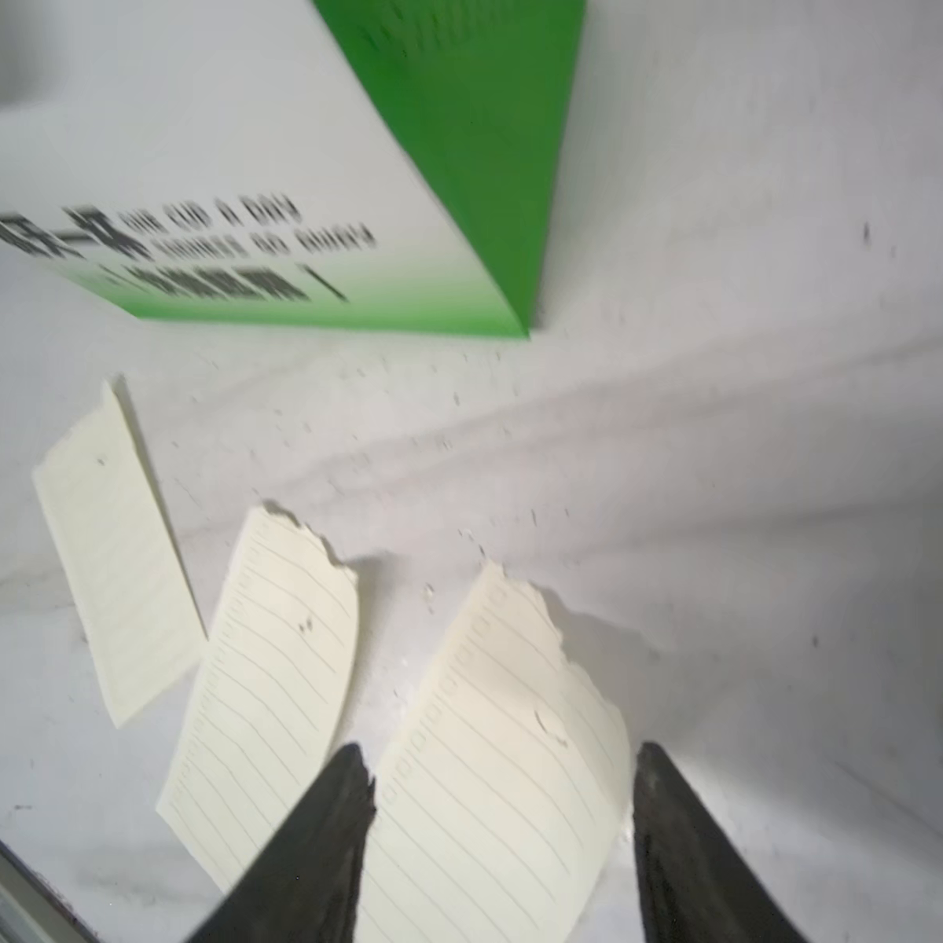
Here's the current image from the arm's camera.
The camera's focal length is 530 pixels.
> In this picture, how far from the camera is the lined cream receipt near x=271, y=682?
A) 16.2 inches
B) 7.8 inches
B
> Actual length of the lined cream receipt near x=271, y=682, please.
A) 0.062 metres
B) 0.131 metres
B
